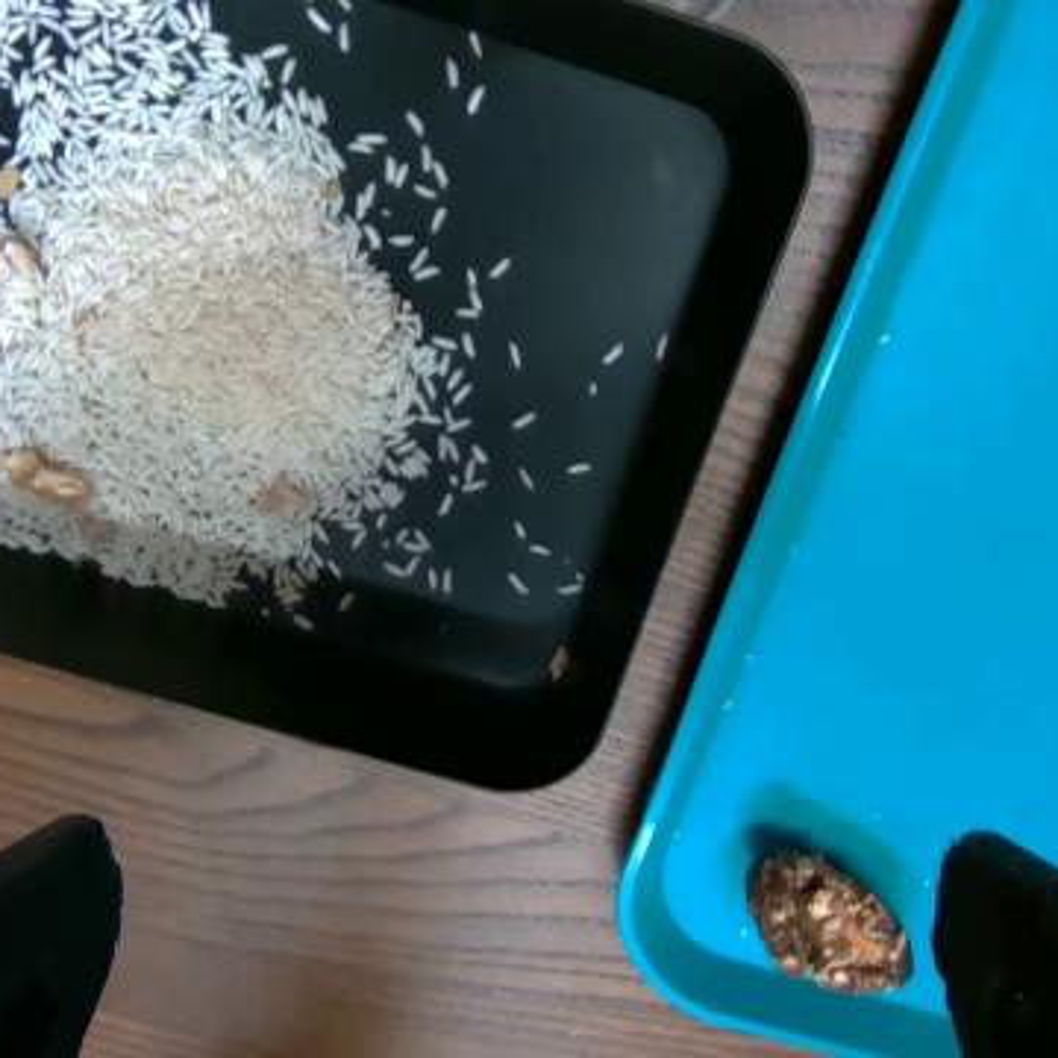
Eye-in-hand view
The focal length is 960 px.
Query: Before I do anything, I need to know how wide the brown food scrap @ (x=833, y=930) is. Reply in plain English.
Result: That'd be about 3.4 cm.
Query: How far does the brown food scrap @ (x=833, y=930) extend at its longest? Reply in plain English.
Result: around 5.3 cm
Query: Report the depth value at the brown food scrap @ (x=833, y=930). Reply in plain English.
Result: It's roughly 27.5 cm from the lens.
